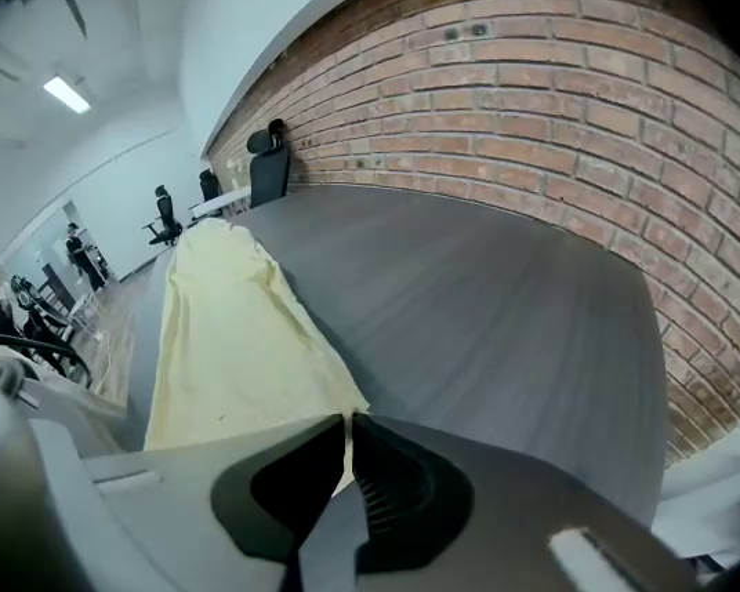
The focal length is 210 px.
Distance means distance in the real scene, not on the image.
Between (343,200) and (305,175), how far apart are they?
0.58m

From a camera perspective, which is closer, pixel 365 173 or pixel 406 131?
pixel 406 131

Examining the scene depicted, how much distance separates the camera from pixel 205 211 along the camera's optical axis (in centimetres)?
115.9

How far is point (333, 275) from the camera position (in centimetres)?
30.9

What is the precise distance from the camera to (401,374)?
177mm

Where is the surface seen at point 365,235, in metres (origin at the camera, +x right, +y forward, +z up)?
(-0.009, 0.409, 0.121)

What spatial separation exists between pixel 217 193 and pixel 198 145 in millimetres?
920

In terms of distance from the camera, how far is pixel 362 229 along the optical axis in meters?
0.43

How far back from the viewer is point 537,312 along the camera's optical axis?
0.22 m

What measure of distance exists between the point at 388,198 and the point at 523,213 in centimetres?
37.2

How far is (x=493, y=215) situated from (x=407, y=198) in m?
0.25

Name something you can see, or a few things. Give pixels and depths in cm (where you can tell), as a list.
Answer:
- long ceiling light strip (66,94)
- red brick wall (575,90)
- black office chair (269,163): 97.9 cm

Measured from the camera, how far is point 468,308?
9.17 inches

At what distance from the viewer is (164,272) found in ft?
1.42

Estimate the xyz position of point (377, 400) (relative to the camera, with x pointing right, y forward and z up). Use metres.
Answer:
(0.007, 0.159, -0.086)

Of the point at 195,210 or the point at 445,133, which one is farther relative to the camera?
the point at 195,210

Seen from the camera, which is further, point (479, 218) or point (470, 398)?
point (479, 218)

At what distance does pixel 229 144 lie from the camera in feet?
5.40
